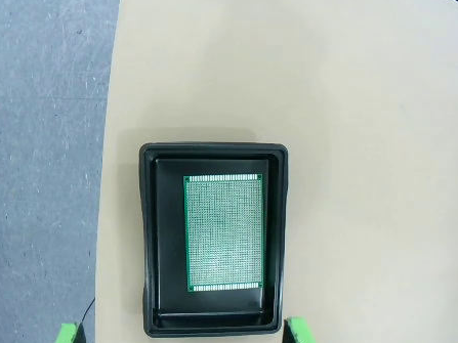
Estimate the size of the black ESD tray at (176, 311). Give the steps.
Real size ≈ 18.7 cm
Opposite edges: (212, 144), (217, 335)
Apparent size = sqrt((217 - 212)^2 + (335 - 144)^2) = 191 px
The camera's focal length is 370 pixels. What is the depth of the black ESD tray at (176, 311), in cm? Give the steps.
Depth = focal length * real size / apparent size = 370 * 18.7 / 191 = 36.2 cm
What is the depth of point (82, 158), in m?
1.21
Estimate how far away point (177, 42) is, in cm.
34.7
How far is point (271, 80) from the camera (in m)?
0.35
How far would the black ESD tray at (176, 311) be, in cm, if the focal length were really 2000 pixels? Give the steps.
Depth = focal length * real size / apparent size = 2000 * 18.7 / 191 = 195.8 cm
